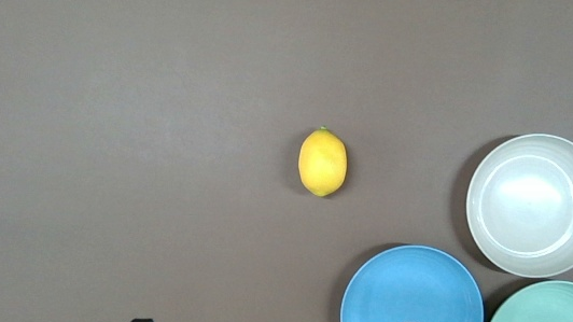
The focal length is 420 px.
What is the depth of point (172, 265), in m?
0.592
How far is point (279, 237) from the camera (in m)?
0.593
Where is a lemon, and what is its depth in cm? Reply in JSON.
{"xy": [321, 154], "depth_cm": 52.4}
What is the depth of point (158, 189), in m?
0.589
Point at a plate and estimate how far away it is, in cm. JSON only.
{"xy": [410, 283], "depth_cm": 59.0}
